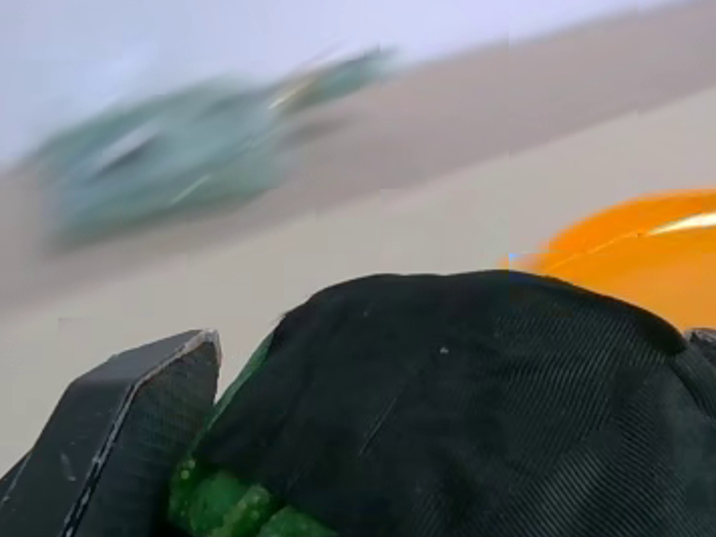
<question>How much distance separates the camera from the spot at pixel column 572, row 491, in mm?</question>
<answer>62 mm.</answer>
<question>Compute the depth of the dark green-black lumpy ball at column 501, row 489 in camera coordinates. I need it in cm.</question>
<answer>6.2 cm.</answer>
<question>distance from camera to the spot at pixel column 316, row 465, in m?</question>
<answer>0.066 m.</answer>
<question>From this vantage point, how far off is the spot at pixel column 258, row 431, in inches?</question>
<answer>2.9 in.</answer>
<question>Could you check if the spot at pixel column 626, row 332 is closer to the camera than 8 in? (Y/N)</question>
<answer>Y.</answer>
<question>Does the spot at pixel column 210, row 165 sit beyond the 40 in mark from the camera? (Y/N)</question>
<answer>N.</answer>
